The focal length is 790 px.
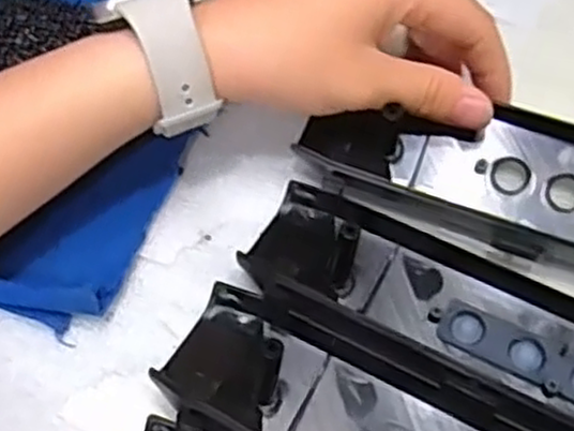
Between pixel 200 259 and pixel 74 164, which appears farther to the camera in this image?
pixel 200 259

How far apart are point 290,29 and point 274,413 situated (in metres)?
0.13

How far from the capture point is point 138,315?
30.8 cm

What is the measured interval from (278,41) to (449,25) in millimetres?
66

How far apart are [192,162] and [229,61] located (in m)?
0.07

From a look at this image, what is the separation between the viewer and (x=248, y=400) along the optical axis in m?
0.28

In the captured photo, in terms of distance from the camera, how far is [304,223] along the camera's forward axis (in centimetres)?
31.7

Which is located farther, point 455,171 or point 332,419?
point 455,171

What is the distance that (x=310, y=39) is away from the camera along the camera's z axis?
10.95 inches

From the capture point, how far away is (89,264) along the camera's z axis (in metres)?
0.31

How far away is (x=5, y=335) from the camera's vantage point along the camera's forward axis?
1.003 ft

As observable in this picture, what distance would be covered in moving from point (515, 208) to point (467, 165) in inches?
0.99

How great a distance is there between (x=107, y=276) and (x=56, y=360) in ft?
0.12

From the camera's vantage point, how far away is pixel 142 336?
304 mm

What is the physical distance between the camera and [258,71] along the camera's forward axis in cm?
27.8

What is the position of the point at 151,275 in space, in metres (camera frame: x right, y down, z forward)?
(-0.054, 0.023, 0.314)

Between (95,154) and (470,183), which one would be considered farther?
(470,183)

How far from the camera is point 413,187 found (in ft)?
1.08

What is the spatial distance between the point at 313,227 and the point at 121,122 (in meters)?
0.09

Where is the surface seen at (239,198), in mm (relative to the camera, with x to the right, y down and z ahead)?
(-20, -7, 330)

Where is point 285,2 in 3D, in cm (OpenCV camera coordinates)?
(-0.1, -7.6, 27.9)
